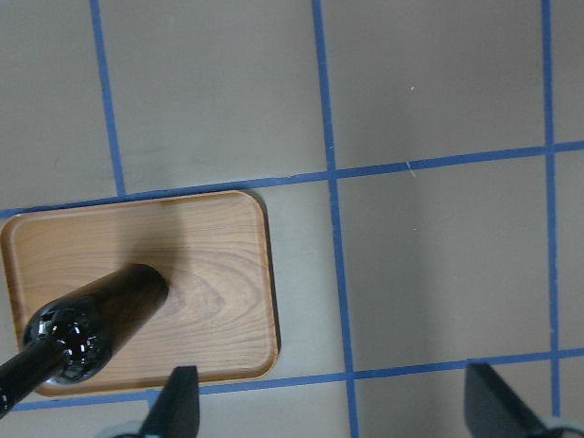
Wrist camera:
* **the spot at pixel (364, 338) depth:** 20 in
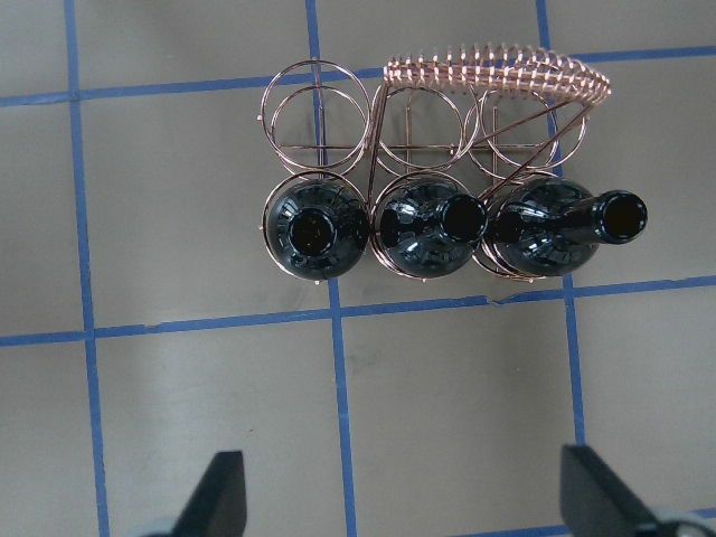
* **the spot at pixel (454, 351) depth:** 21 in
